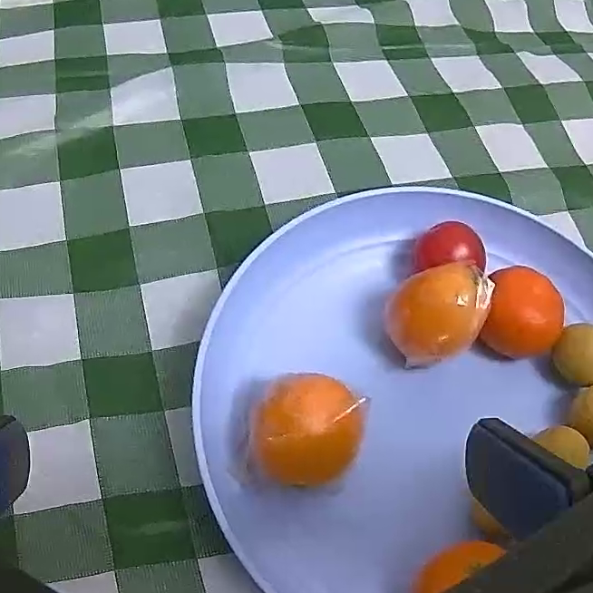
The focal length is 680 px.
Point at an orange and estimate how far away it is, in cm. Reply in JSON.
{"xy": [307, 422], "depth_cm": 20.6}
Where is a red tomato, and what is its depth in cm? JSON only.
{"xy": [449, 242], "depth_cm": 26.3}
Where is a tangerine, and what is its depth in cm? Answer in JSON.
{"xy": [463, 558], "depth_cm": 19.4}
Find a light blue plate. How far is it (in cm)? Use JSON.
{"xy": [303, 304], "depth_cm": 26.5}
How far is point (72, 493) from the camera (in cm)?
21.9
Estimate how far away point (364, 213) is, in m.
0.276
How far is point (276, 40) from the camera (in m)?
0.356
